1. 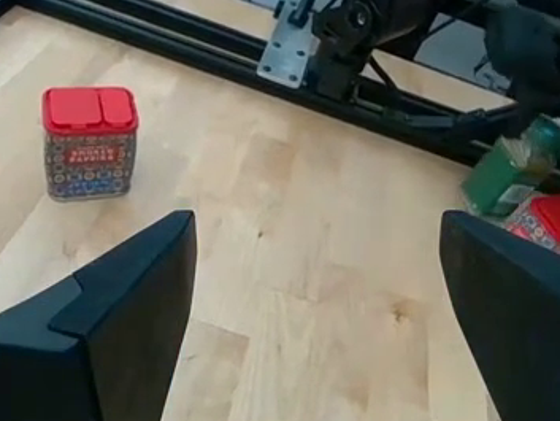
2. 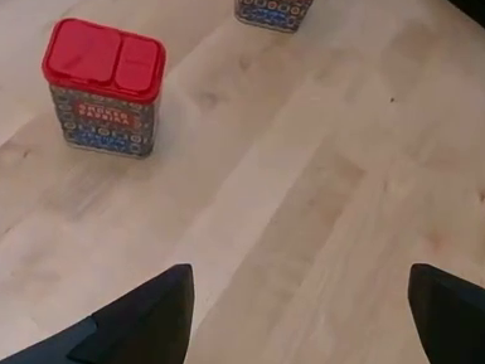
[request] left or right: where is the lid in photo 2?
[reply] left
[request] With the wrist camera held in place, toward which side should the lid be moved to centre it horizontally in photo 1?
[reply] right
